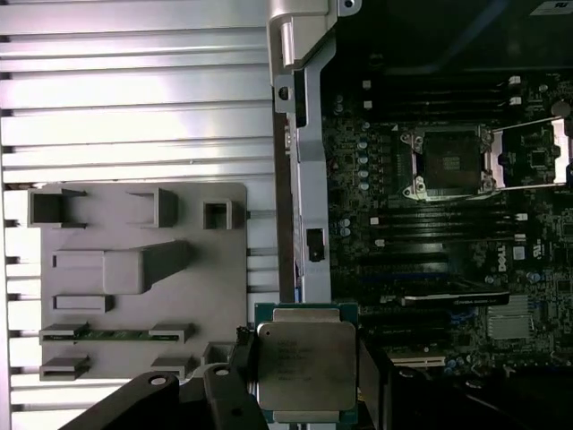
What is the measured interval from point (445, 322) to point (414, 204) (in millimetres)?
125

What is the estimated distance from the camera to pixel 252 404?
0.294ft

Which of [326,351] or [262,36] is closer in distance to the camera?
[326,351]

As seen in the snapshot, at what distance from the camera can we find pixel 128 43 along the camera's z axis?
0.380m

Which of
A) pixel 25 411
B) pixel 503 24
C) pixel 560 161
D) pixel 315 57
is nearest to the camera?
pixel 315 57

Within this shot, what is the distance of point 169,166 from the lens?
0.381 m

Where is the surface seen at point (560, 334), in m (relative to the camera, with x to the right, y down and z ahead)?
(0.287, 0.117, 0.364)

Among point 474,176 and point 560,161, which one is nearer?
point 560,161

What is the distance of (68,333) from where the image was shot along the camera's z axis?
35.2 centimetres

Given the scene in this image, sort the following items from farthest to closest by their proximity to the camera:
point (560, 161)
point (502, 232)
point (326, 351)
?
point (502, 232) > point (560, 161) > point (326, 351)

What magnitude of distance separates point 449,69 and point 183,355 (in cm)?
40.4

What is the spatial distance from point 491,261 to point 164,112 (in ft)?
1.243

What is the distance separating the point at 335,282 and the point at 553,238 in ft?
0.761

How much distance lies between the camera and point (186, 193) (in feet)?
1.237

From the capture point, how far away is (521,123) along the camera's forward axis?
0.364 meters

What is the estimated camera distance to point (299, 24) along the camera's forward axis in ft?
0.702

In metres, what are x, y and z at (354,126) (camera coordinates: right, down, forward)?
(0.072, -0.097, 0.362)

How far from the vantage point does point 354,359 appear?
0.491 feet

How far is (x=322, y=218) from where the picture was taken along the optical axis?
0.212m

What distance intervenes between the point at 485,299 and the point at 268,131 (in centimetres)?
26.1

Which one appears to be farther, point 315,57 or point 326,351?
point 315,57

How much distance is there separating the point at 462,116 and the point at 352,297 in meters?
0.218

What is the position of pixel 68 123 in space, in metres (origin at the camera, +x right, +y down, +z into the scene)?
(-0.234, -0.107, 0.381)
